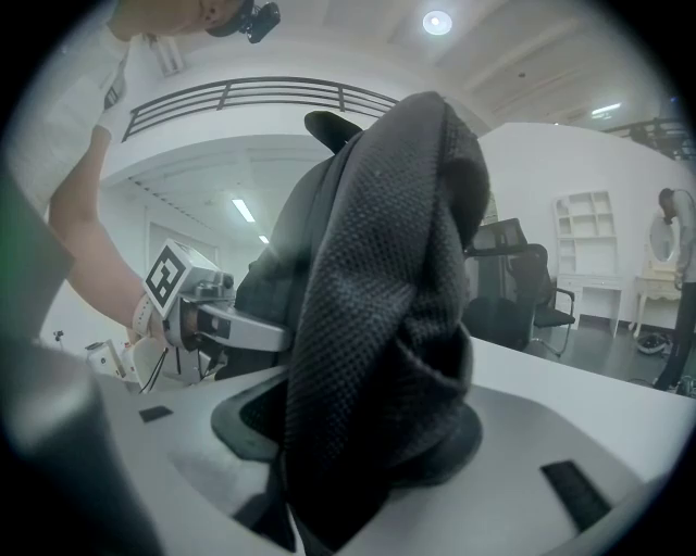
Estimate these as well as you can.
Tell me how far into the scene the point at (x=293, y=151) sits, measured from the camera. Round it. It's roughly 169 cm from the lens.
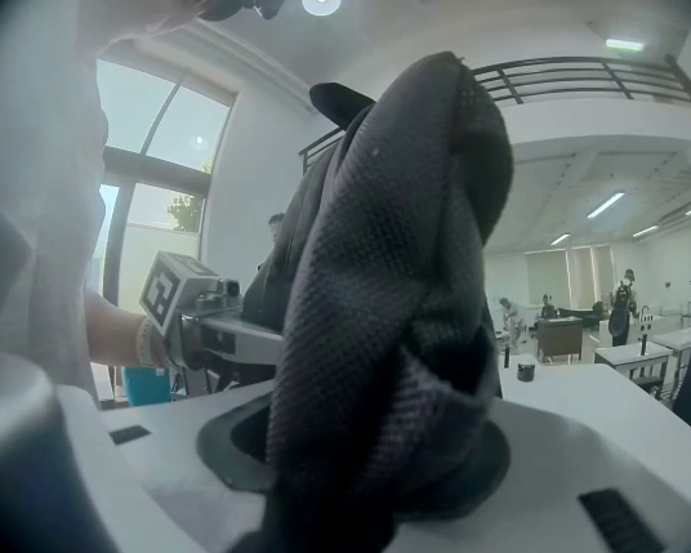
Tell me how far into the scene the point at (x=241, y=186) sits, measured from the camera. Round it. It's roughly 234 cm from the lens.
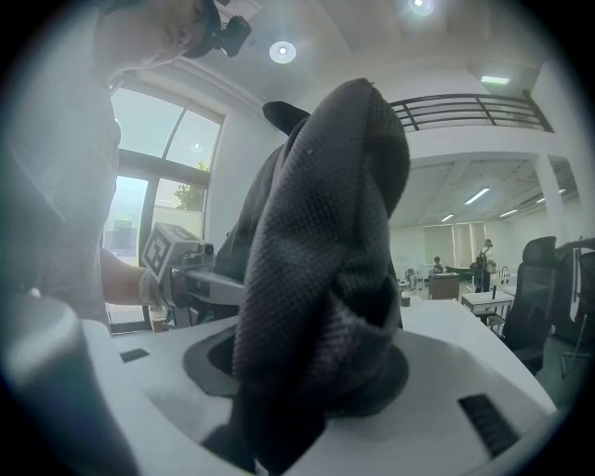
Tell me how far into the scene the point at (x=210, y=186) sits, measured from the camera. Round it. It's roughly 234 cm from the lens.
